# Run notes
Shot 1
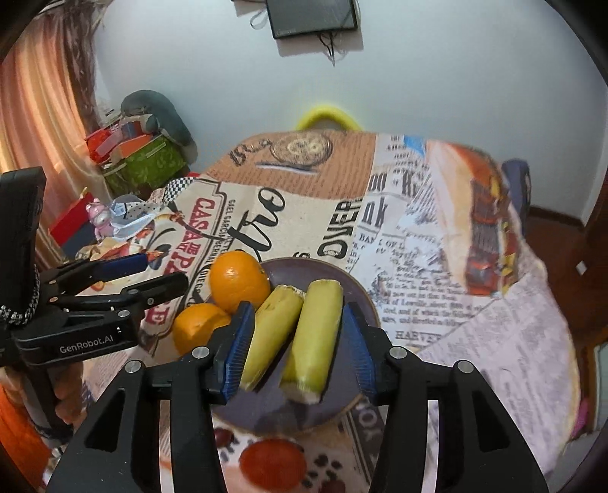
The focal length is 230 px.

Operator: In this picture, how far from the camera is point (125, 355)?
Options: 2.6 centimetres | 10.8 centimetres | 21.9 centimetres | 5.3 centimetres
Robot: 21.9 centimetres
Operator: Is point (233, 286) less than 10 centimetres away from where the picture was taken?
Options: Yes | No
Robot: No
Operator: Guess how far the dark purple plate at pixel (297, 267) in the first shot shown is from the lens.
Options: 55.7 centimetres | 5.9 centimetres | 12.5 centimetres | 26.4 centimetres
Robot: 26.4 centimetres
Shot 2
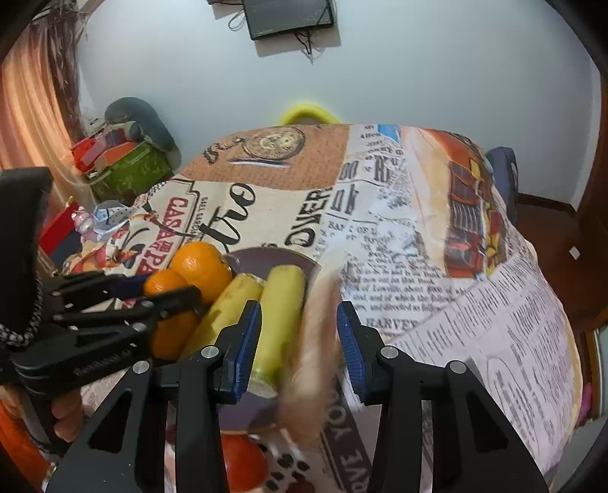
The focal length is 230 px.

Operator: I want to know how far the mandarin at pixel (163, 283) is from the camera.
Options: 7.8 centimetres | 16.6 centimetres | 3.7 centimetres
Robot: 16.6 centimetres
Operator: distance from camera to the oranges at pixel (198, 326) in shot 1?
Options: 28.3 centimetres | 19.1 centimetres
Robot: 19.1 centimetres
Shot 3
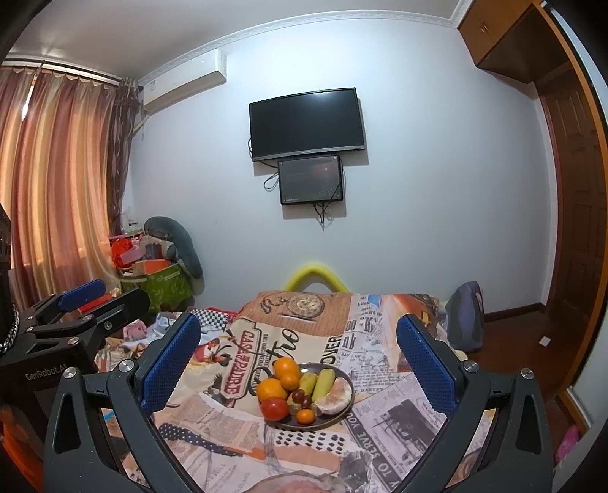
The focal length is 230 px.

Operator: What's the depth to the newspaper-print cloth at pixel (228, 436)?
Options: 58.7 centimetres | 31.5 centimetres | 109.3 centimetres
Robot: 31.5 centimetres
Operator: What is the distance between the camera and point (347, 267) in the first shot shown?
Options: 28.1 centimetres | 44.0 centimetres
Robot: 28.1 centimetres
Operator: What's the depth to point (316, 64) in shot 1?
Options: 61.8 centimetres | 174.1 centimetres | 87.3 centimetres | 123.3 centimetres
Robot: 87.3 centimetres
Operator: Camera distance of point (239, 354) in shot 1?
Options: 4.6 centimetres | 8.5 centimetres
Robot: 8.5 centimetres
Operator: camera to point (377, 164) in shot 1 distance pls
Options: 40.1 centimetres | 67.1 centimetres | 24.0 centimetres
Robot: 40.1 centimetres
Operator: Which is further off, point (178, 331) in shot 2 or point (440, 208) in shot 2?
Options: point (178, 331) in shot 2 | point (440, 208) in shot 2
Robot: point (440, 208) in shot 2
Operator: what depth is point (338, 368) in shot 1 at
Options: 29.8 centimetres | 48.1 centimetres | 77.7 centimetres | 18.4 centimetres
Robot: 18.4 centimetres
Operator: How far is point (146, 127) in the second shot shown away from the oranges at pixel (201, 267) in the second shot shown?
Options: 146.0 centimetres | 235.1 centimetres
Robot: 146.0 centimetres
